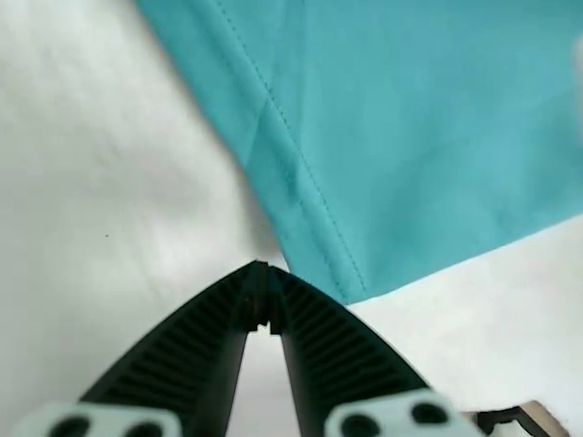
<question>Determine the additional camera distance of the point at (284, 373) over the point at (291, 76).</question>
<answer>5.1 cm</answer>
<question>Order the point at (525, 361) and the point at (173, 68) by distance to the camera: which is closest?</question>
<answer>the point at (173, 68)</answer>
<question>Measured from the camera, is the point at (65, 393) farther than the point at (403, 68)? True or false?</question>
<answer>true</answer>
<question>Find the depth of the point at (481, 272).</question>
<answer>16.2 cm</answer>
